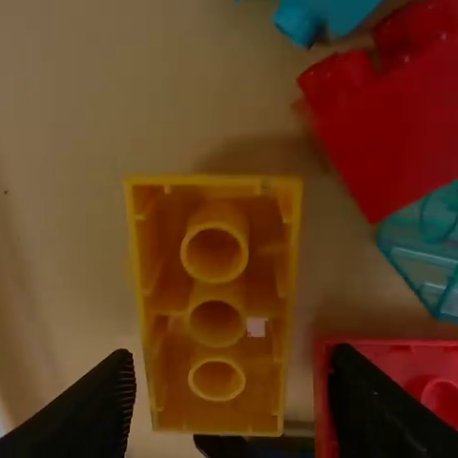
you're the gripper. is the studded red brick at pixel [424, 105] less than 0.1 metres from your fingertips? Yes or no? Yes.
